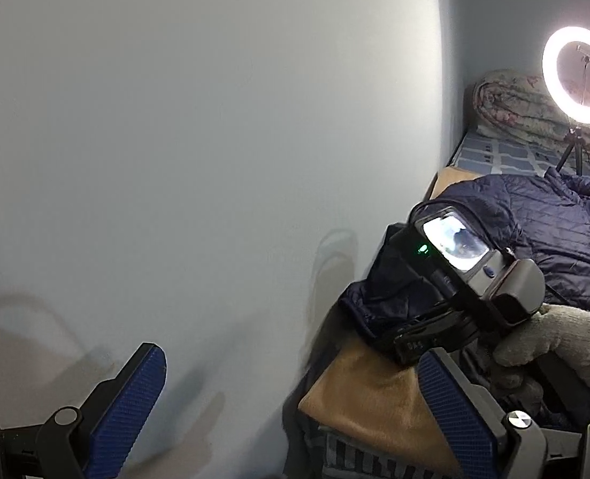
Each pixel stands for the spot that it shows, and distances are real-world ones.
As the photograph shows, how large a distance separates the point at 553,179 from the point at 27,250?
0.973 meters

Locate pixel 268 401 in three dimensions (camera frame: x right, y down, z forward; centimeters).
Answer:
(-2.7, 16.6, 30.7)

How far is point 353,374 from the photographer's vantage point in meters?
0.325

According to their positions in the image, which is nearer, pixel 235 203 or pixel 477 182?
pixel 235 203

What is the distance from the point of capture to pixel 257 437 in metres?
0.304

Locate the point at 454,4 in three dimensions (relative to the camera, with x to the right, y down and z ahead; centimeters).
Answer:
(56.5, -83.9, 82.8)

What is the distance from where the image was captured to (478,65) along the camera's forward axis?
1.258 metres

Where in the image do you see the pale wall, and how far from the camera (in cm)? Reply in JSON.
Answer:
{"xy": [127, 134], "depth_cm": 13.7}

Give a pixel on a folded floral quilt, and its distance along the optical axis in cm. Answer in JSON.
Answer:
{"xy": [517, 105], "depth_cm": 108.6}

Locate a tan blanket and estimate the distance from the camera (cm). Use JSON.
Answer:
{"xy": [367, 391], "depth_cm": 30.5}

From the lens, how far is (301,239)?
0.297 m

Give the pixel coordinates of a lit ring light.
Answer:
[582, 74]

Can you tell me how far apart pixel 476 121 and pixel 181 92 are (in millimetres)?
1460

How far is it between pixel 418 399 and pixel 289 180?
0.813ft

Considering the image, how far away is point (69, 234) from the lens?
12.3cm

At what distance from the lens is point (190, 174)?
0.178 m

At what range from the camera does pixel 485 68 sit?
124.5 centimetres

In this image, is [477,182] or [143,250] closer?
[143,250]

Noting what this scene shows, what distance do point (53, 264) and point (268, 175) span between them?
0.160 meters

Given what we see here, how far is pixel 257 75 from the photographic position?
20.1cm

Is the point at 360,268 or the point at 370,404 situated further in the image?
the point at 360,268
